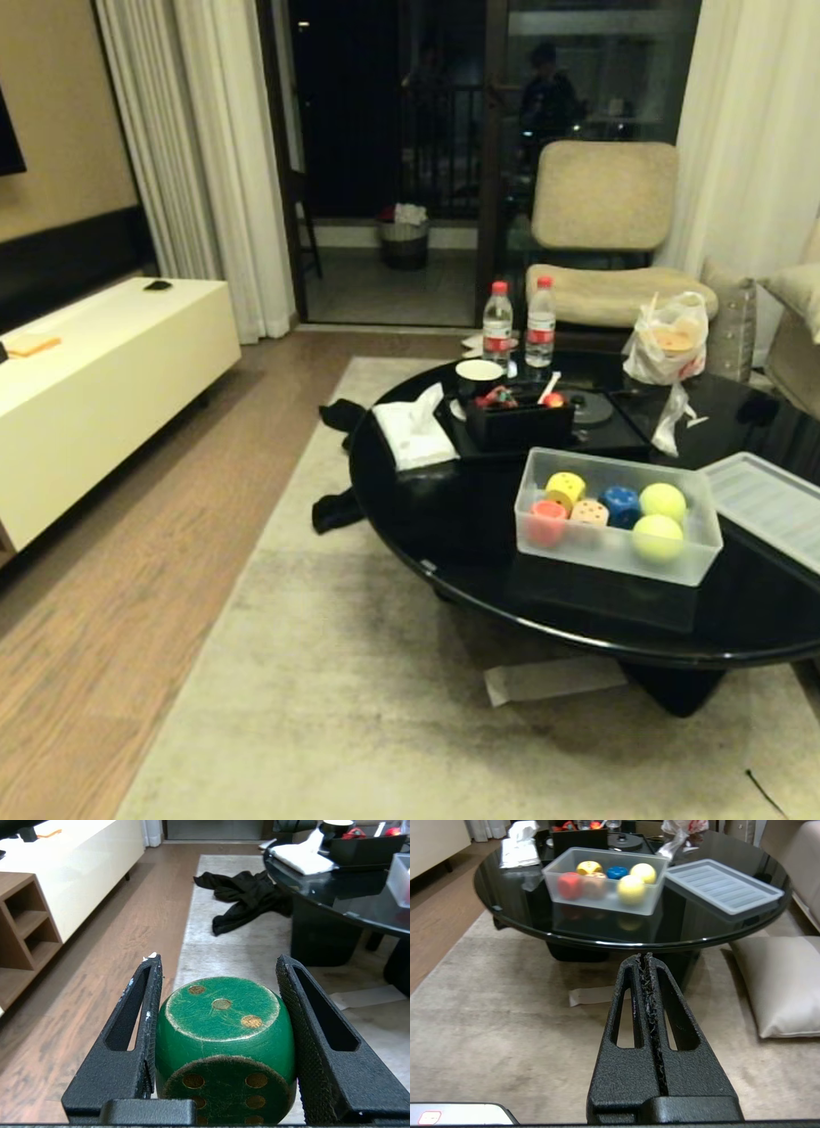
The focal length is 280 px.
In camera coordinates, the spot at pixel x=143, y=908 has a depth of 1611 millimeters.
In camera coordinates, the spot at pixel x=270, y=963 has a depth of 1203 millimeters.
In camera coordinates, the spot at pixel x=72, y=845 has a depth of 1143 millimeters.
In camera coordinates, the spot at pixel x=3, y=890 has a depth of 822 millimeters.
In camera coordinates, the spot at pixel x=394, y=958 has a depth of 1059 millimeters.
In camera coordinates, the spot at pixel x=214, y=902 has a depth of 1649 millimeters.
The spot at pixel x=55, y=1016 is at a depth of 994 millimeters.
